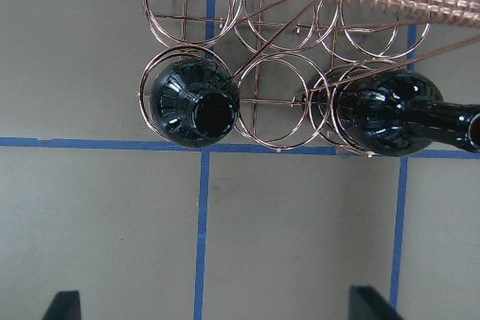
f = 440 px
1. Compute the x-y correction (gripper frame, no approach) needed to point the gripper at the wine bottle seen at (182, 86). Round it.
left by 1 centimetre; up by 8 centimetres
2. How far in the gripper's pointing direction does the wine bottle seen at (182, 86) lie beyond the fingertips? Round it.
approx. 17 centimetres
